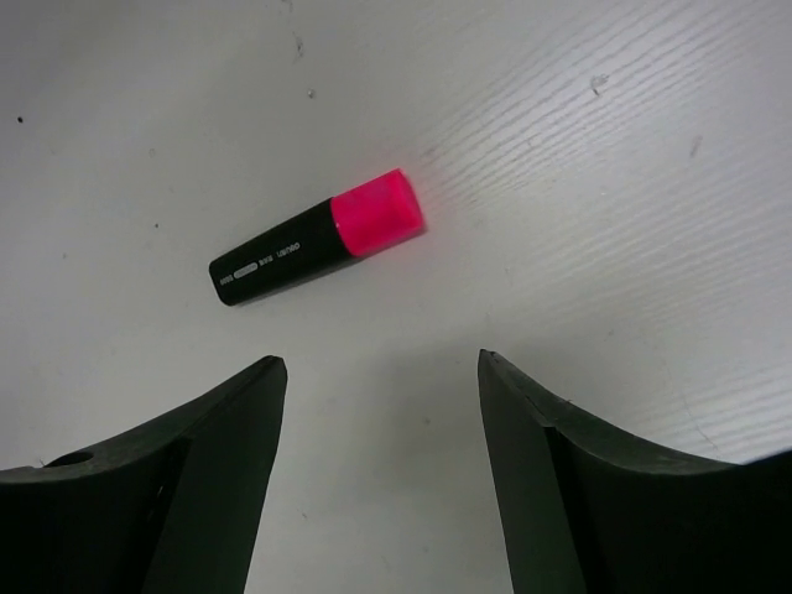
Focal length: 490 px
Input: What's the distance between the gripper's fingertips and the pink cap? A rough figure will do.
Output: ~3 in
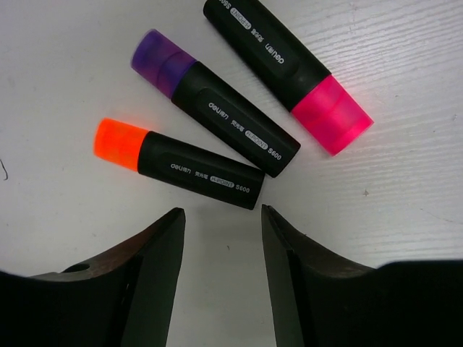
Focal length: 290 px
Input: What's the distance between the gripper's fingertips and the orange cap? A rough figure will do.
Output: ~3 in
